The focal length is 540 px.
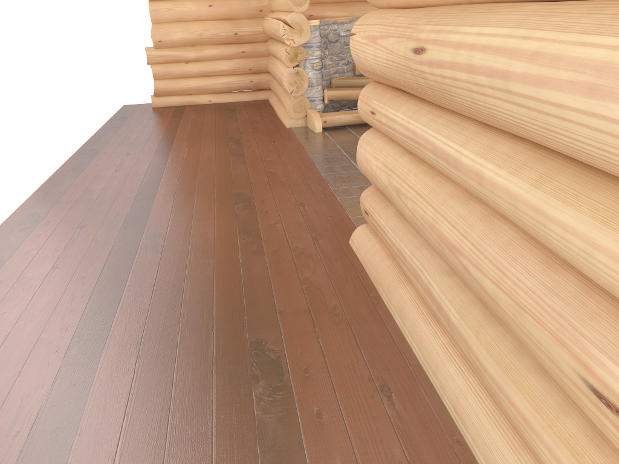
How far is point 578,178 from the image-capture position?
5.06ft

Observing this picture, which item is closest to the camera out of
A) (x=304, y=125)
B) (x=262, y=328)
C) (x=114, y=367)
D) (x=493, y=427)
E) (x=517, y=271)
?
(x=517, y=271)

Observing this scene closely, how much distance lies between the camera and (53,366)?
2785 mm

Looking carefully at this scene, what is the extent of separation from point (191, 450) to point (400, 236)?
63.8 inches

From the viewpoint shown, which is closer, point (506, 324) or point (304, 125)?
point (506, 324)

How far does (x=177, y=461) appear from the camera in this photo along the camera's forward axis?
215 cm

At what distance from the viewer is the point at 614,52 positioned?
1.24 metres

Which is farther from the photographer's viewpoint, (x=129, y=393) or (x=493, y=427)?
(x=129, y=393)

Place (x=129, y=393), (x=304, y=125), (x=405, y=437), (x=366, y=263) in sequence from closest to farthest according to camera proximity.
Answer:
(x=405, y=437) → (x=129, y=393) → (x=366, y=263) → (x=304, y=125)

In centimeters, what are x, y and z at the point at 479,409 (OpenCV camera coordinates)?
(69, 72, 216)

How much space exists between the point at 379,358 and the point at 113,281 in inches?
77.6

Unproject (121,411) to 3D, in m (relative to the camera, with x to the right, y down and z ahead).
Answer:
(-0.85, 0.82, 2.44)

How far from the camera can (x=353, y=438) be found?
221cm

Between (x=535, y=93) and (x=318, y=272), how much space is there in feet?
7.51

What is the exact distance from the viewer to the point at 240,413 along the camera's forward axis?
239 centimetres

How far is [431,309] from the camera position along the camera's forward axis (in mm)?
2685

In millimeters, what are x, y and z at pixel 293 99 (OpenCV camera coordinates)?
(-239, -1983, 8013)

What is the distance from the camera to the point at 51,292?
11.7 ft

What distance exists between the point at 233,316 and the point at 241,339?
0.84ft

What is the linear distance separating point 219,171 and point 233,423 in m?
4.13

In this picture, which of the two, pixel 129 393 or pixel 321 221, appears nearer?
pixel 129 393

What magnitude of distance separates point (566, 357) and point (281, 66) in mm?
7693

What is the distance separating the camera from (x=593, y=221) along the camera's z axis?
1409 mm
